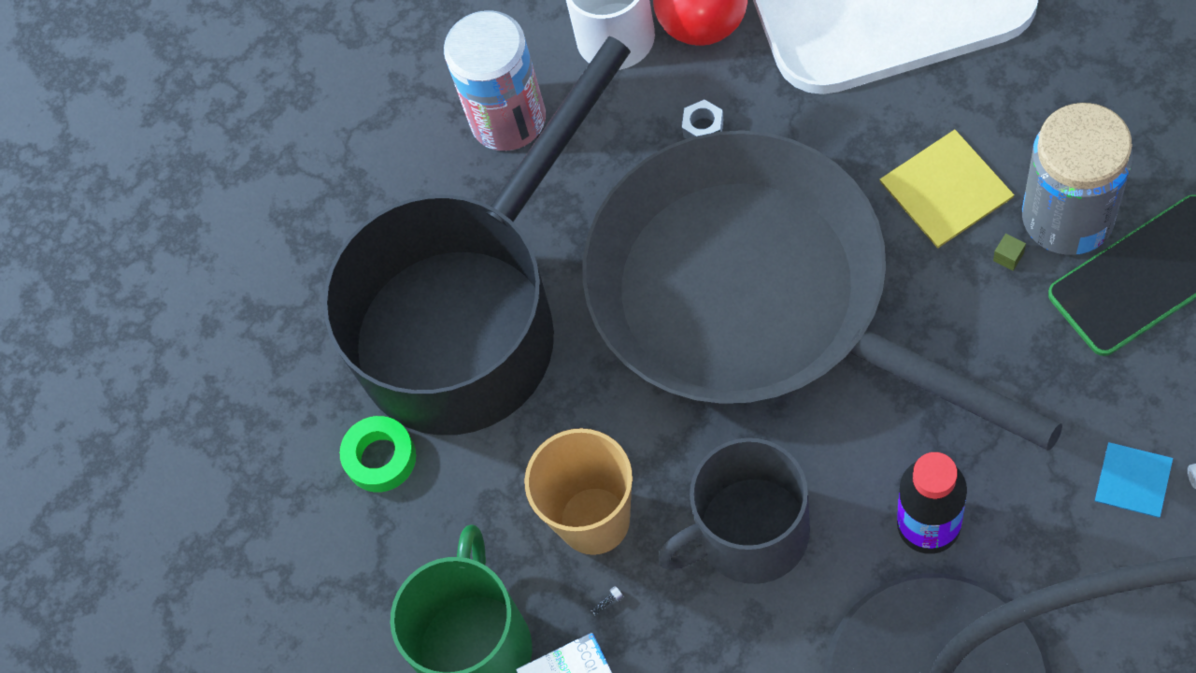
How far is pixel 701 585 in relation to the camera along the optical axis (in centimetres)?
142.5

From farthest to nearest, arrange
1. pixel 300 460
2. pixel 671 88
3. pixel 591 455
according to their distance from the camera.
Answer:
pixel 671 88 → pixel 300 460 → pixel 591 455

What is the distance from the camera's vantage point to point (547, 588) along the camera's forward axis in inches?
56.67

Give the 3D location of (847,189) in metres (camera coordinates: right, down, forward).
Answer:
(0.200, -0.118, 1.504)

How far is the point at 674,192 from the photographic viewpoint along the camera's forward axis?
61.12 inches

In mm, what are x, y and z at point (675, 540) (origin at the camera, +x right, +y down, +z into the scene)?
(56, 149, 1364)

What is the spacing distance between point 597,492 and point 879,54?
0.452 m

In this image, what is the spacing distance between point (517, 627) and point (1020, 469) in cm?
40.4

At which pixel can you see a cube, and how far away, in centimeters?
(1009,251), 148.6 centimeters

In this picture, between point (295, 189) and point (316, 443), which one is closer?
point (316, 443)

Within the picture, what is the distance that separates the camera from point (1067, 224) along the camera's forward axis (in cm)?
144.7

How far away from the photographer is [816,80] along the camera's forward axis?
1.588 metres

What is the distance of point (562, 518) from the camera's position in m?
1.456

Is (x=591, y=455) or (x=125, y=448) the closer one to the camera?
(x=591, y=455)

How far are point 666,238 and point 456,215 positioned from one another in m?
0.176

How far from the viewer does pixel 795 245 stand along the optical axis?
1.527 meters

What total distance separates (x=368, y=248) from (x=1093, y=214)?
567mm

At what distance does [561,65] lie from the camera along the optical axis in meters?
1.629

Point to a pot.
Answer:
[455, 292]
